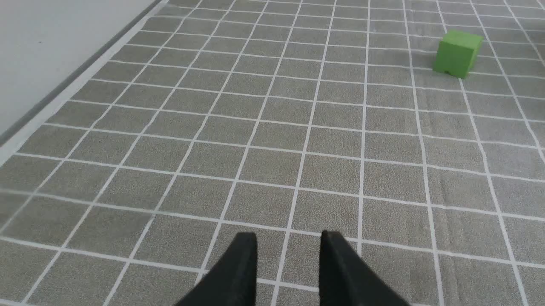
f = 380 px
Of the two, the point at <453, 206> and the point at <27, 24>, the farther is the point at <27, 24>.
Measured from the camera, the point at <200, 99> sits behind the point at <386, 162> by 7.6 centimetres.
Measured from the camera, the point at <368, 48> sits behind the point at <333, 110> by 8.7 centimetres.
Relative to the camera, the point at <10, 192> sits at a depth of 29.1 centimetres.
Going straight from the point at <386, 162> to the point at <333, 110> covers 7.5 centimetres.
The estimated distance from the point at <10, 192> to the point at <200, 99> is 17.4 centimetres.
